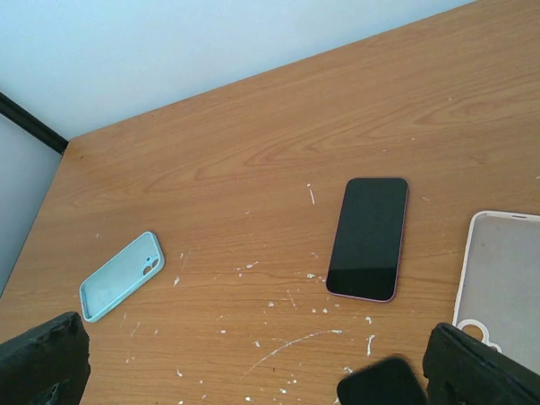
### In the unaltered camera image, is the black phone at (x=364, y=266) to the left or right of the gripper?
Right.

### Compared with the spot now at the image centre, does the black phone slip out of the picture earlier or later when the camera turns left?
Earlier.

